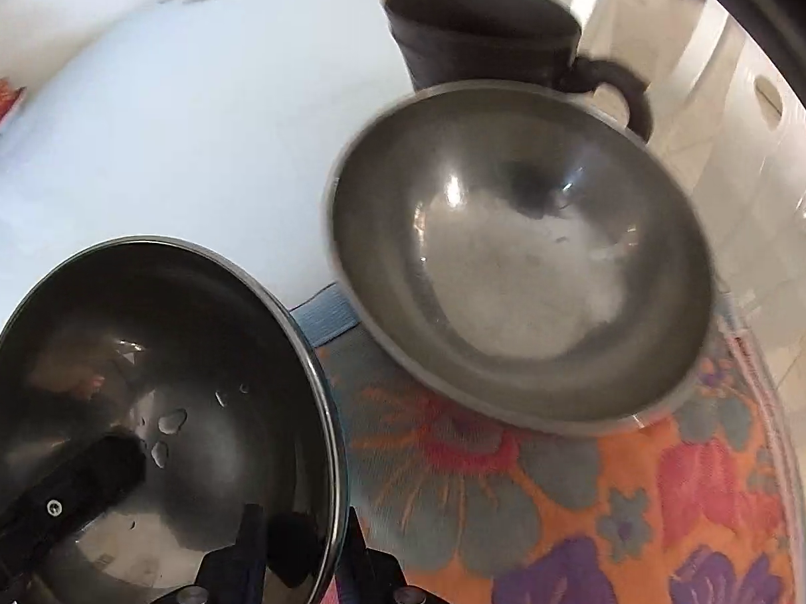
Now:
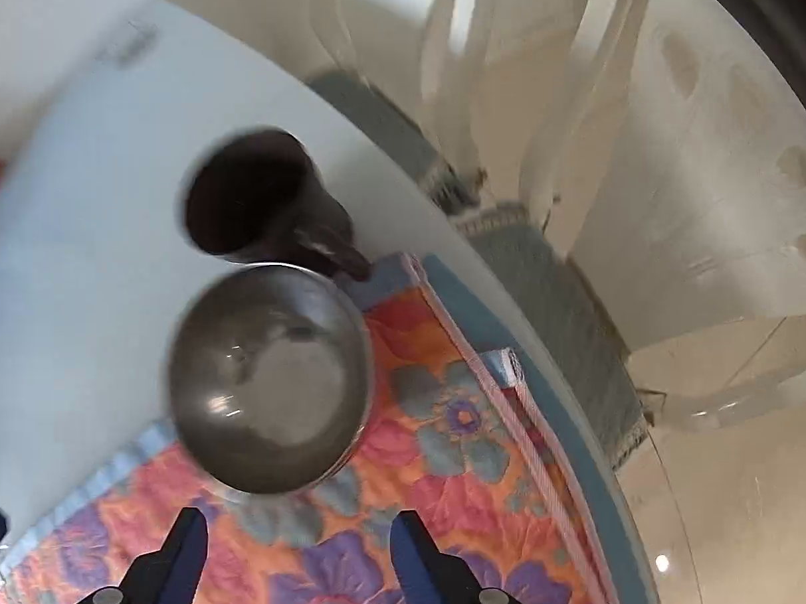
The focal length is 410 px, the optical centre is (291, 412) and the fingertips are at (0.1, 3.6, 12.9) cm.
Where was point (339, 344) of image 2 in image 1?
[616, 242]
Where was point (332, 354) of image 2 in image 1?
[595, 255]
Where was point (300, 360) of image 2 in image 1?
[543, 235]
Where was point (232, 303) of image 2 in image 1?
[465, 110]
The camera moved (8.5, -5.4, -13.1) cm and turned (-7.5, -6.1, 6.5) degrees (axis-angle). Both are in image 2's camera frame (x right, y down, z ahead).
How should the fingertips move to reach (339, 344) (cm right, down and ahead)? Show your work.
In image 1: (616, 242)
Lens distortion: too large to triangulate
Estimated depth ≈ 19.9 cm
Right of the camera = (x − centre x) × depth ÷ focal length = (339 − 291) × 19.9 ÷ 410 = 2.3 cm
Down from the camera = (y − centre y) × depth ÷ focal length = (344 − 412) × 19.9 ÷ 410 = -3.3 cm
From the fingertips = (right, down, depth) − fingertips = (2.3, -3.3, 19.9) − (0.1, 3.6, 12.9) = (2.2, -6.9, 7.0) cm
Between the fingers? no
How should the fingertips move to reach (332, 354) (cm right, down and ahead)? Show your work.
In image 1: (595, 255)
Lens distortion: too large to triangulate
Estimated depth ≈ 20.9 cm
Right of the camera = (x − centre x) × depth ÷ focal length = (332 − 291) × 20.9 ÷ 410 = 2.1 cm
Down from the camera = (y − centre y) × depth ÷ focal length = (354 − 412) × 20.9 ÷ 410 = -3.0 cm
From the fingertips = (right, down, depth) − fingertips = (2.1, -3.0, 20.9) − (0.1, 3.6, 12.9) = (2.0, -6.6, 8.0) cm
Between the fingers? no
